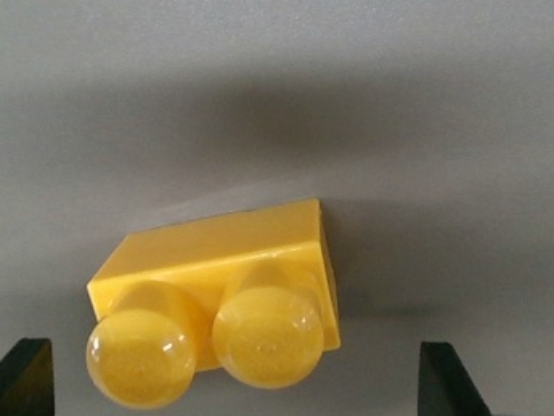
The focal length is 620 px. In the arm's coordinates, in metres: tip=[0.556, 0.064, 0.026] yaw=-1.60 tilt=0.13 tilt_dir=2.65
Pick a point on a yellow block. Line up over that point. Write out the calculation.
Yellow block: pixel (217, 283)
Going straight down, the gripper lands at: (238, 356)
Offset right in the picture ≈ -0.006 m
Offset up in the picture ≈ 0.017 m
Picture right, in the arm's axes = (cos(yaw), sin(yaw)) = (cos(-1.60), sin(-1.60)) = (-0.029, -1.000)
Picture up, in the arm's axes = (-sin(yaw), cos(yaw)) = (1.000, -0.029)
Move = offset right × picture right + offset up × picture up = -0.006 × (-0.029, -1.000) + 0.017 × (1.000, -0.029) = (0.017, 0.006) m
Target = tip + move = (0.556, 0.064) + (0.017, 0.006) = (0.573, 0.070) m
Length of the move = √(0.017² + 0.006²) = 0.018 m
Lined up before the move (within 0.02 m)? 0.018 < 0.02, so yes
